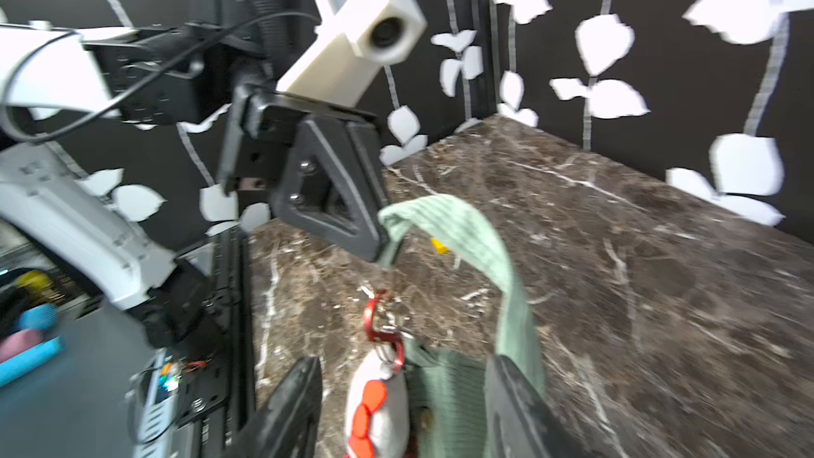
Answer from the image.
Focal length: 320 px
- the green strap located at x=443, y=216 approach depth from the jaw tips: 62 millimeters
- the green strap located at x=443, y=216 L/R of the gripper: right
